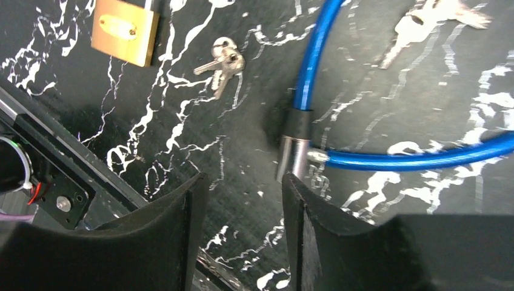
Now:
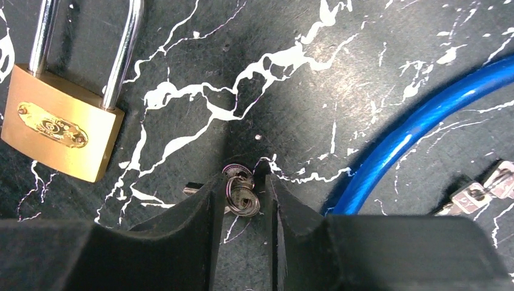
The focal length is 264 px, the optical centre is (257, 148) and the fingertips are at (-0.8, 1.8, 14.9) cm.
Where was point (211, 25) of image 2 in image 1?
out of view
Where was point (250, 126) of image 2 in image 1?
[238, 7]
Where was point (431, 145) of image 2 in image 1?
out of view
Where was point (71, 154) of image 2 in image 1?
[128, 46]
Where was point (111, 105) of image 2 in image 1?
[150, 8]
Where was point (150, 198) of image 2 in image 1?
[180, 80]
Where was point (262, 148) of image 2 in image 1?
[249, 23]
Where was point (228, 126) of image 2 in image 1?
[224, 11]
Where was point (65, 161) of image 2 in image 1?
[125, 51]
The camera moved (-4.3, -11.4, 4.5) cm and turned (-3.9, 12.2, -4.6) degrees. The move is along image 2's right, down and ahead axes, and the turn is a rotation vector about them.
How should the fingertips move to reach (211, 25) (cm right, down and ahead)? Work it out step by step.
In image 1: out of view, so can't triangulate
Depth by eye ≈ 13.0 cm
Right of the camera = (x - centre x) * depth / focal length = (211 - 257) * 13.0 / 264 = -2.3 cm
Down from the camera = (y - centre y) * depth / focal length = (25 - 148) * 13.0 / 264 = -6.1 cm
From the fingertips = (right, down, depth) - fingertips = (-2.3, -6.1, 13.0) - (-0.8, 1.8, 14.9) = (-1.5, -7.9, -1.9) cm
Would the fingertips close on that exact spot? no
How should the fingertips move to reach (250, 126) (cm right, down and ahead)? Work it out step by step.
In image 1: (238, 7)
Lens distortion: small
Without the rotation = (238, 7) rotated by (3.9, -12.2, 4.6) degrees = (191, -26)
Disparity in y = -26 - 126 = -152 px
Pixels from centre = -26 - 148 = -174 px
Depth = (focal length * move down - pixels from centre * move ahead) / disparity = (264 * (-11.4) - (-174) * 4.5) / (-152) = (-3009.6 - (-783)) / (-152) = -2226.6 / (-152) = 14.6 cm
Right of the camera = (x - centre x) * depth / focal length = (250 - 257) * 14.6 / 264 = -0.4 cm
Down from the camera = (y - centre y) * depth / focal length = (126 - 148) * 14.6 / 264 = -1.2 cm
From the fingertips = (right, down, depth) - fingertips = (-0.4, -1.2, 14.6) - (-0.8, 1.8, 14.9) = (0.4, -3.0, -0.3) cm
Would the fingertips close on that exact spot? no
